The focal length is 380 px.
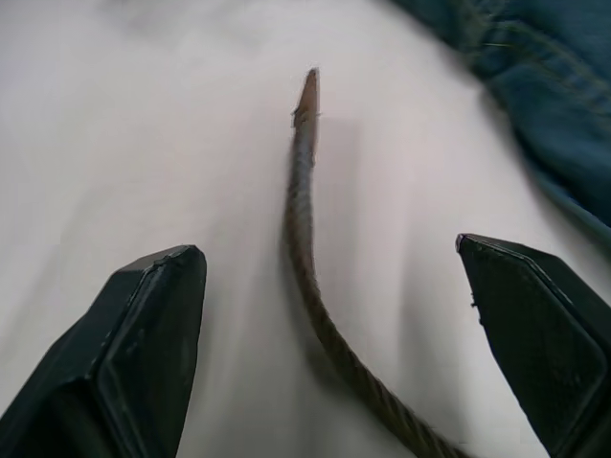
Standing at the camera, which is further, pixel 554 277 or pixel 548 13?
pixel 548 13

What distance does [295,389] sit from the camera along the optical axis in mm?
105

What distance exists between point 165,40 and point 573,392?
223 millimetres

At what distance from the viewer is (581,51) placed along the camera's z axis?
0.552 ft

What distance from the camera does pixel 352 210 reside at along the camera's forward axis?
0.475 ft

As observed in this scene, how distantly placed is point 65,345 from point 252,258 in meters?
0.072

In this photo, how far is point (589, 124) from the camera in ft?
0.545

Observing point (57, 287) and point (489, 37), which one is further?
point (489, 37)

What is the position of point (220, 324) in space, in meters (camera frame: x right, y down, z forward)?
(-0.026, 0.029, 0.114)

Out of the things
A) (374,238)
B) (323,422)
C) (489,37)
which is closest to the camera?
(323,422)

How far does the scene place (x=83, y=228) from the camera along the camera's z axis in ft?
0.437

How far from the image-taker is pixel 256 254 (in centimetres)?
12.6

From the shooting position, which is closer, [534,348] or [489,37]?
[534,348]

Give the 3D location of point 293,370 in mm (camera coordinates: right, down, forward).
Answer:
(-3, 41, 108)

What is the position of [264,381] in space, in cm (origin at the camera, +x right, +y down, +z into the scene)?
(-1.2, 4.3, 10.5)

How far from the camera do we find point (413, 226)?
0.480 ft

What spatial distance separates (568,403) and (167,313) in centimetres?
7.2

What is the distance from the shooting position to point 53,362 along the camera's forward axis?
0.183 feet

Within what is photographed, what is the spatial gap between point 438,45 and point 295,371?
0.709 ft

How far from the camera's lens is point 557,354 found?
64 mm

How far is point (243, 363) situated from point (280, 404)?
0.051 ft

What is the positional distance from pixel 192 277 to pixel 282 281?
0.040 metres

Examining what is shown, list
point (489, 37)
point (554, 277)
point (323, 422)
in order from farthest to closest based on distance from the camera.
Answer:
point (489, 37)
point (323, 422)
point (554, 277)
